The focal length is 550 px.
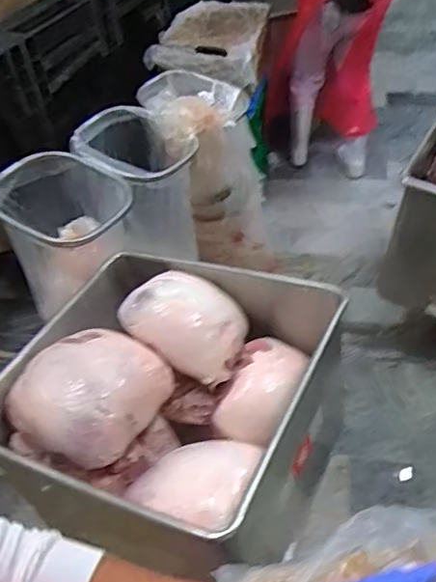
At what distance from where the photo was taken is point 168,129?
169.4 centimetres

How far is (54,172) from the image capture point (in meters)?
1.514

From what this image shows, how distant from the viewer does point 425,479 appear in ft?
5.399

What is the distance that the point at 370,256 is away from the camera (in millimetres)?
2260

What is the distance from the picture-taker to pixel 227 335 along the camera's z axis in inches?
49.80

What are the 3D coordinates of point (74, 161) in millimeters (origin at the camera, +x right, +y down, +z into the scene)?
(-381, -340, 1517)

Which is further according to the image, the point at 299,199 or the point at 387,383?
the point at 299,199

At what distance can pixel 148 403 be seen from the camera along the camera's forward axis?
1.124 metres

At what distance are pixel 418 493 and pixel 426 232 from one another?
819 millimetres

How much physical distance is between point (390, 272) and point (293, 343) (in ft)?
2.352

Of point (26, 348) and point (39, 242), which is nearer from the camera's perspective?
point (26, 348)

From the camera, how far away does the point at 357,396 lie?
6.159ft

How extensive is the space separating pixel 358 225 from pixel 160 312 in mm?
1500

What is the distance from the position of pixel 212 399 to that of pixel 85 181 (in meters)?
0.690

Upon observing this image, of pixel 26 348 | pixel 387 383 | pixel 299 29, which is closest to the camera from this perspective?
pixel 26 348

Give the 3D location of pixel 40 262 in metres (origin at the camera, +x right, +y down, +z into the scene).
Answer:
(-0.466, -0.072, 1.468)

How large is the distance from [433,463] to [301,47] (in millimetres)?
1809

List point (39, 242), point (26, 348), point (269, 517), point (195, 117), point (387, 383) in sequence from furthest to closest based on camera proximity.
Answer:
1. point (387, 383)
2. point (195, 117)
3. point (39, 242)
4. point (26, 348)
5. point (269, 517)

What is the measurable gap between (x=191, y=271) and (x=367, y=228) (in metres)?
1.338

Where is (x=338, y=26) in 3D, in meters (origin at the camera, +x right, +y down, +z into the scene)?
(0.487, -1.058, 2.317)

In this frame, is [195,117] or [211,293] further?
[195,117]

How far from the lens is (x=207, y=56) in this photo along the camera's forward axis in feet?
7.021

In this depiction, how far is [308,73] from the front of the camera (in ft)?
8.359
